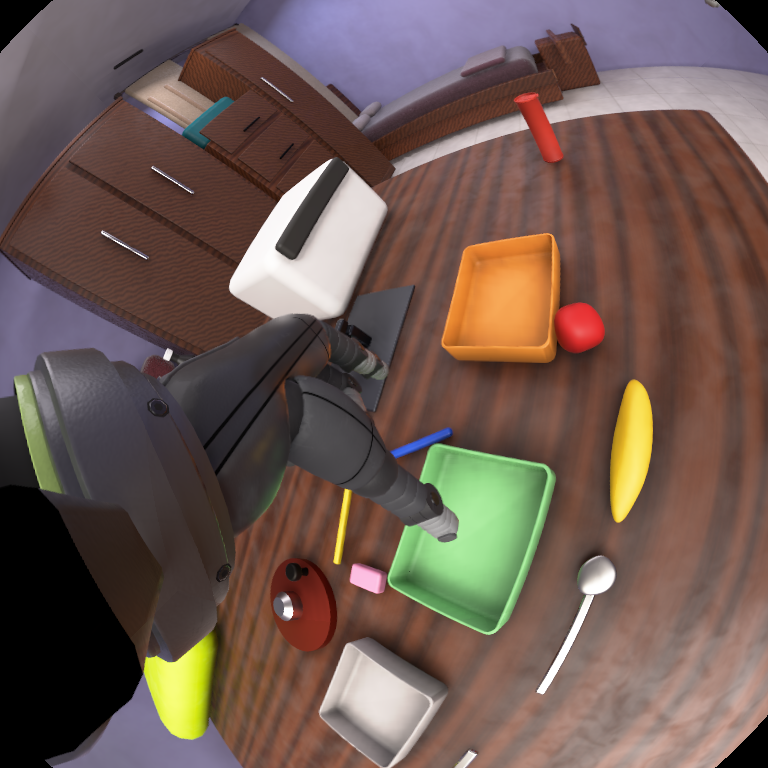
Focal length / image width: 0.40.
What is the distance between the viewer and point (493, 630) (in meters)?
0.176

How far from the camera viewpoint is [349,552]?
33.8 cm

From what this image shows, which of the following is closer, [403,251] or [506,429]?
[506,429]

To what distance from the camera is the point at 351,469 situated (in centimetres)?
8.5

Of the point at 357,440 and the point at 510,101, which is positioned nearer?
the point at 357,440

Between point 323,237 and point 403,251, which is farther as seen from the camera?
point 403,251

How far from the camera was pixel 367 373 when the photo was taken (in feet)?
0.549

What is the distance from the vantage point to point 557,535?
208 mm

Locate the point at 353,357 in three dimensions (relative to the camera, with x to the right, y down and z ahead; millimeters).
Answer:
(-15, -13, 145)

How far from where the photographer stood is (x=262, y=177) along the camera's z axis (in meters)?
1.619

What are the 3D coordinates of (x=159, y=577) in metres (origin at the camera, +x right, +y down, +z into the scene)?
(-0.025, 0.022, 0.023)

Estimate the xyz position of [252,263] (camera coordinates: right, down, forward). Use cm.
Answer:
(-22.3, -20.5, 45.9)

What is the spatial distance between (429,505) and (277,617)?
1.417ft

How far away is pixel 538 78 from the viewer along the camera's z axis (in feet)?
4.089

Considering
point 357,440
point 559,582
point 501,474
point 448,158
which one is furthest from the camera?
point 448,158

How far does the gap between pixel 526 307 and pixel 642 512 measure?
239mm

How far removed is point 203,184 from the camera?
1334mm

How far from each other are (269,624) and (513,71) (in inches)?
124.63

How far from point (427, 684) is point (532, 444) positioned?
0.854 feet

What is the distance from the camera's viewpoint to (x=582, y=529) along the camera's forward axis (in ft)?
0.644

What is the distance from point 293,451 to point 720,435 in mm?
307

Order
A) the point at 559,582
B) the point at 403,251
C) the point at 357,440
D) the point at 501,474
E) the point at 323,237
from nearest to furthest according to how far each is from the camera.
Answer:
the point at 357,440 → the point at 559,582 → the point at 501,474 → the point at 323,237 → the point at 403,251

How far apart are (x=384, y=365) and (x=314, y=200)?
40.1 cm
